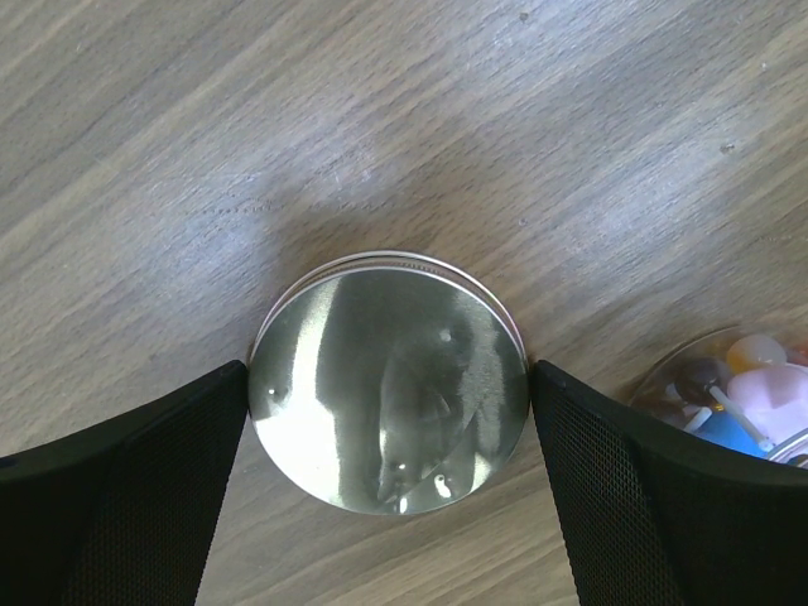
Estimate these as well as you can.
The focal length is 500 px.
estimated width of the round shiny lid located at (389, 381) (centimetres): 8.0
